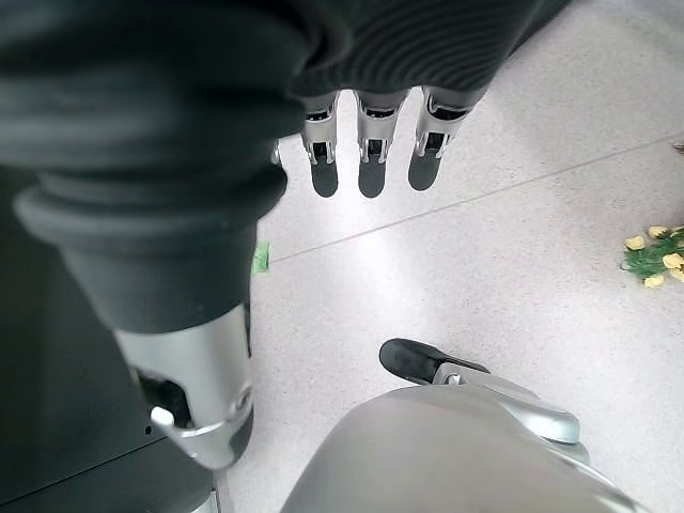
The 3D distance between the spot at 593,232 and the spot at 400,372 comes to 377 mm.
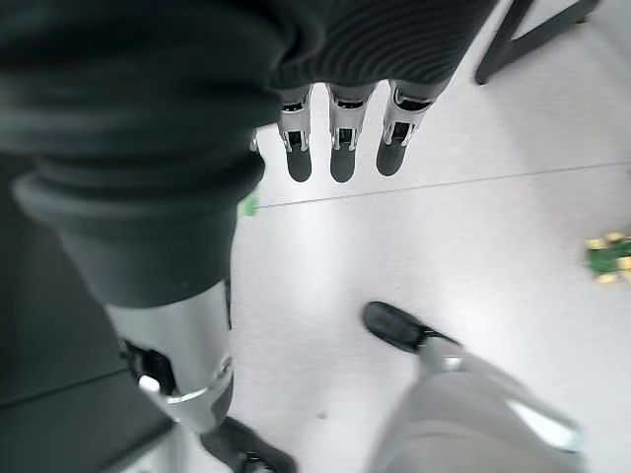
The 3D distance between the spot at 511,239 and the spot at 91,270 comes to 657 mm.
